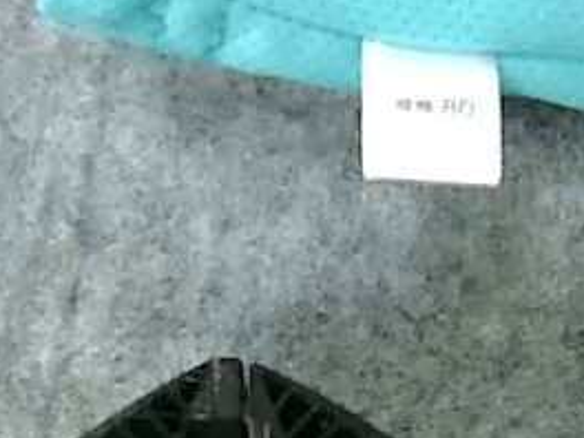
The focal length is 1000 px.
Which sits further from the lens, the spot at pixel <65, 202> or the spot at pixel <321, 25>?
the spot at pixel <65, 202>
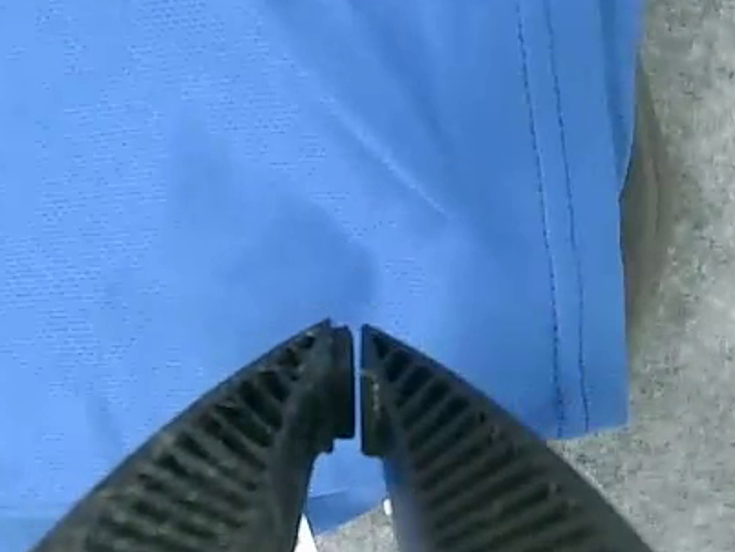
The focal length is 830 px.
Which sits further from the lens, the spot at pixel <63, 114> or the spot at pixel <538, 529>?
the spot at pixel <63, 114>
